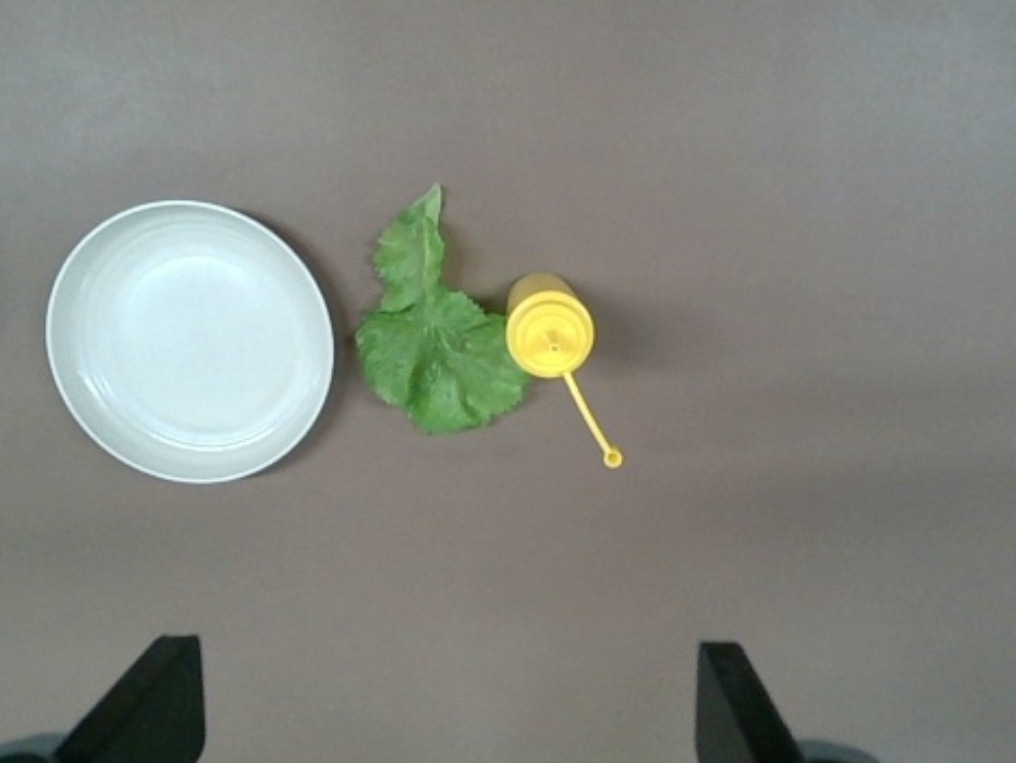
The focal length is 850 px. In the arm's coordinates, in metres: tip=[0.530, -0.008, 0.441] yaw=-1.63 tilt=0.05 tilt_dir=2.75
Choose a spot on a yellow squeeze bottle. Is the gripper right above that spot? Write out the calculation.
Yellow squeeze bottle: at (548, 319)
Where the gripper would land: (500, 344)
Offset right in the picture ≈ 0.027 m
Offset up in the picture ≈ 0.032 m
Picture right, in the arm's axes = (cos(yaw), sin(yaw)) = (cos(-1.63), sin(-1.63)) = (-0.059, -0.998)
Picture up, in the arm's axes = (-sin(yaw), cos(yaw)) = (0.998, -0.059)
Move = offset right × picture right + offset up × picture up = 0.027 × (-0.059, -0.998) + 0.032 × (0.998, -0.059) = (0.030, -0.029) m
New position = tip + move = (0.530, -0.008) + (0.030, -0.029) = (0.560, -0.037) m
Length of the move = √(0.030² + (-0.029)²) = 0.042 m
Lined up (within 0.02 m)? 0.042 ≥ 0.02, so no
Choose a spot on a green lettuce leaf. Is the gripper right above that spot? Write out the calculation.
Green lettuce leaf: at (432, 352)
Where the gripper would land: (500, 344)
Offset right in the picture ≈ -0.048 m
Offset up in the picture ≈ -0.007 m
Picture right, in the arm's axes = (cos(yaw), sin(yaw)) = (cos(-1.63), sin(-1.63)) = (-0.059, -0.998)
Picture up, in the arm's axes = (-sin(yaw), cos(yaw)) = (0.998, -0.059)
Move = offset right × picture right + offset up × picture up = -0.048 × (-0.059, -0.998) + (-0.007) × (0.998, -0.059) = (-0.004, 0.048) m
New position = tip + move = (0.530, -0.008) + (-0.004, 0.048) = (0.526, 0.040) m
Length of the move = √((-0.004)² + 0.048²) = 0.048 m
Lined up (within 0.02 m)? 0.048 ≥ 0.02, so no
